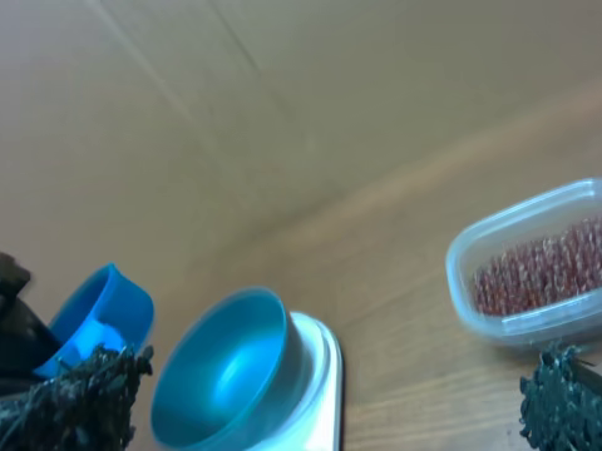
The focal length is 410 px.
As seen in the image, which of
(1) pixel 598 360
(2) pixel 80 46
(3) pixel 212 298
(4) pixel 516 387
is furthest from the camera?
(3) pixel 212 298

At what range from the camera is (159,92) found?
24.28 inches

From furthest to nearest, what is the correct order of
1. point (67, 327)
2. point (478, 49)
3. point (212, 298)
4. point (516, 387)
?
point (212, 298), point (478, 49), point (67, 327), point (516, 387)

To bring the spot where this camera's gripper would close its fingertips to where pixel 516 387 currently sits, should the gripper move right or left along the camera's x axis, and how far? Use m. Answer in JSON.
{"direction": "right", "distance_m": 0.165}

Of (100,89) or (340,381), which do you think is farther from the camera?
(100,89)

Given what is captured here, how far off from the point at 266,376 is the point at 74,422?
1.288 ft

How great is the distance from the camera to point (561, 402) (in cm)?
7.9

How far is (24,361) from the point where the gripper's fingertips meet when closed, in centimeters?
27.8

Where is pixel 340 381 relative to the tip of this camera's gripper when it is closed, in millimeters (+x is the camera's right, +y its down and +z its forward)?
(32, 123, 313)

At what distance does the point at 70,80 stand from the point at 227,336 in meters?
0.447

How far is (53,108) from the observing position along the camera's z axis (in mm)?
653

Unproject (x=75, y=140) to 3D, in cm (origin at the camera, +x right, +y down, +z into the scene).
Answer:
(-35.8, -13.6, 68.3)

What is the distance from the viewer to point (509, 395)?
0.312 meters

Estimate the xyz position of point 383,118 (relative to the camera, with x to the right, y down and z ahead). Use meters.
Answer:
(0.124, -0.160, 0.599)

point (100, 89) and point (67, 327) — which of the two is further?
point (100, 89)

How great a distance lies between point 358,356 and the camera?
0.434 meters

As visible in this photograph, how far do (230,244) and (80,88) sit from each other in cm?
34.5

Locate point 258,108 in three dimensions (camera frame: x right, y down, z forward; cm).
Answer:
(-6.1, -17.5, 61.3)

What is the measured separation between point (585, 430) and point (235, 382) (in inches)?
16.95

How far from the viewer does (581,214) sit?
1.080ft

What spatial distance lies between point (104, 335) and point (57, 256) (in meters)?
0.654

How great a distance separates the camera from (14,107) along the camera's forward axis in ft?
2.162

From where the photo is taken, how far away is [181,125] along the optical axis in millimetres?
646

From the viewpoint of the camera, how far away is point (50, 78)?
62.4cm

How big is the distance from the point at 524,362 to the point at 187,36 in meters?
0.558

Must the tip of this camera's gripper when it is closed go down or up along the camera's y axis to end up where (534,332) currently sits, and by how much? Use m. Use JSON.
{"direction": "down", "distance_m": 0.042}

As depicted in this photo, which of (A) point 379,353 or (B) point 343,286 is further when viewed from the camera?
(B) point 343,286
